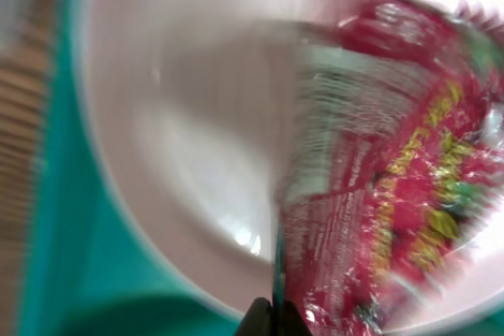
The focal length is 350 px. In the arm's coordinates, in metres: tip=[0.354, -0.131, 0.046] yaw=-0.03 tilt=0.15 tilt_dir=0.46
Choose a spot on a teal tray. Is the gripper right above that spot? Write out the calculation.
Teal tray: pixel (115, 321)
Spot straight below the gripper: (256, 227)
Error right in the image ≈ -0.064 m
Error up in the image ≈ -0.046 m
Image right, in the arm's axes = (cos(yaw), sin(yaw)) = (cos(-0.03), sin(-0.03)) = (1.000, -0.030)
Image up, in the arm's axes = (-sin(yaw), cos(yaw)) = (0.030, 1.000)
Move = error right · image right + error up · image up = -0.064 · (1.000, -0.030) + (-0.046) · (0.030, 1.000) = (-0.065, -0.044) m
Goal = tip + move = (0.354, -0.131) + (-0.065, -0.044) = (0.289, -0.175) m
Length of the move = √((-0.065)² + (-0.044)²) = 0.078 m
Lined up (within 0.02 m)? 0.078 ≥ 0.02, so no
